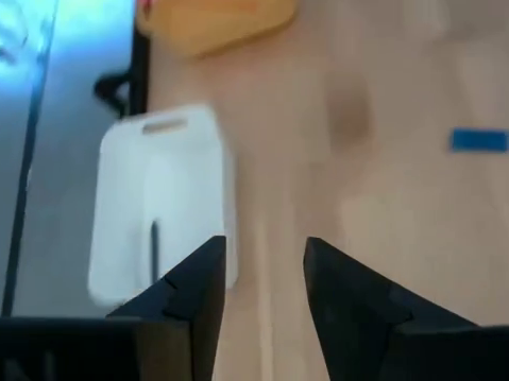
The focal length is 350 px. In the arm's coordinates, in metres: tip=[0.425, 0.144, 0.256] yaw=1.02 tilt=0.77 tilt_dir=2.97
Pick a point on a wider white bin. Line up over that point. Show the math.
Wider white bin: at (158, 202)
Spot straight below the gripper: (336, 300)
Gap right in the image ≈ -0.203 m
Gap up in the image ≈ 0.123 m
Image right, in the arm's axes = (cos(yaw), sin(yaw)) = (cos(1.02), sin(1.02)) = (0.523, 0.852)
Image up, in the arm's axes = (-sin(yaw), cos(yaw)) = (-0.852, 0.523)
Move = gap right * image right + gap up * image up = -0.203 * (0.523, 0.852) + 0.123 * (-0.852, 0.523) = (-0.211, -0.109) m
Target = tip + move = (0.425, 0.144) + (-0.211, -0.109) = (0.214, 0.035) m
Length of the move = sqrt((-0.211)^2 + (-0.109)^2) = 0.237 m
Lined up before the move (within 0.02 m)? 0.237 >= 0.02, so no
